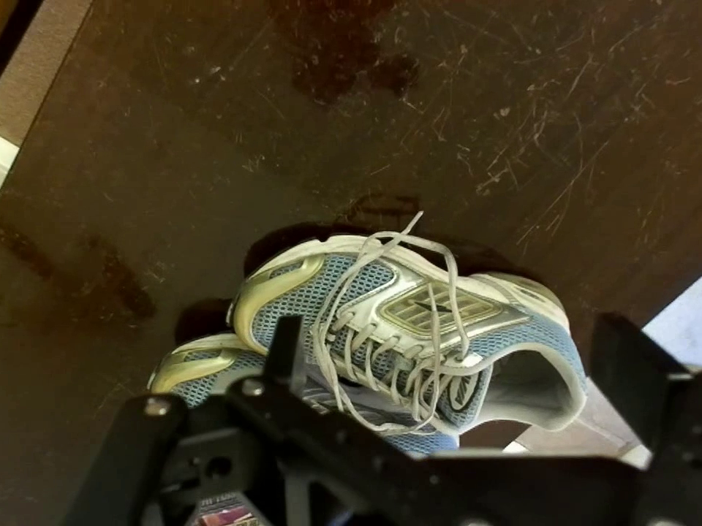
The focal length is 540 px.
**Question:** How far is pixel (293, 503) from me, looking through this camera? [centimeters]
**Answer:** Around 10 cm.

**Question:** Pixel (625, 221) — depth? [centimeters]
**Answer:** Around 42 cm.

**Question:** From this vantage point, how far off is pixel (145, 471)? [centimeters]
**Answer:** Around 9 cm.

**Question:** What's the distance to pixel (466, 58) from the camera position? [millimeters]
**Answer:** Around 360 mm.

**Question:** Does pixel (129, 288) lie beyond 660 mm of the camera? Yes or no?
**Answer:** No.

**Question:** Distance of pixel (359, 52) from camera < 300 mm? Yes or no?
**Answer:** No.

